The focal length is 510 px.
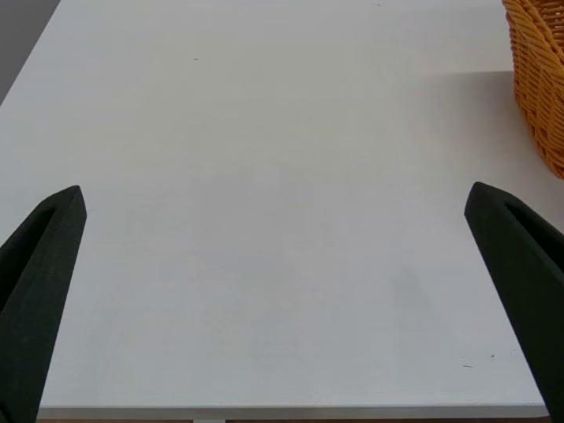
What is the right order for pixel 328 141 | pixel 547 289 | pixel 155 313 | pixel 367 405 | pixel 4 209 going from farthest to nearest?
pixel 328 141, pixel 4 209, pixel 155 313, pixel 367 405, pixel 547 289

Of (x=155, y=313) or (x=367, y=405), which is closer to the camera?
(x=367, y=405)

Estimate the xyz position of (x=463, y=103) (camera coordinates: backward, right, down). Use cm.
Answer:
(-46.4, 15.9, -9.5)

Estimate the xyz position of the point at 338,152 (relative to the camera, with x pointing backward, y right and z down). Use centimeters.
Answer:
(-41.8, 4.4, -4.7)

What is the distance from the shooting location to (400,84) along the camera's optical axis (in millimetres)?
483

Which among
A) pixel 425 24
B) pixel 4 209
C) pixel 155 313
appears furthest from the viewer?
pixel 425 24

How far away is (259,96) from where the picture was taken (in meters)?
0.470

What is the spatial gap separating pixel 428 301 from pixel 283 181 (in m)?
0.140

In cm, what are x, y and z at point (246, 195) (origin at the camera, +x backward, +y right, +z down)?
(-38.4, -2.8, -1.2)

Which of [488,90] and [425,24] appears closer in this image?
[488,90]

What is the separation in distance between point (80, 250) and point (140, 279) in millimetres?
49

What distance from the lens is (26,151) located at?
1.357 ft

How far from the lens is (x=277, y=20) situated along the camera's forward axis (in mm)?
566

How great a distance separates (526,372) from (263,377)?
5.76 inches

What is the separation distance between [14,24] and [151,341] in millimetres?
670

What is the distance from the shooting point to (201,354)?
0.965 feet

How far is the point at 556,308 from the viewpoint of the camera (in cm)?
9.2

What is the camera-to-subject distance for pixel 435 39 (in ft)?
1.767

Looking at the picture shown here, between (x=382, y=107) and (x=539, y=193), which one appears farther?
(x=382, y=107)

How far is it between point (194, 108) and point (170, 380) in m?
0.257

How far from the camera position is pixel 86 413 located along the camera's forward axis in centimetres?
27.3

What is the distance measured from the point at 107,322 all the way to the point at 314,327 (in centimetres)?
12.7

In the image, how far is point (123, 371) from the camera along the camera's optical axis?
0.937ft
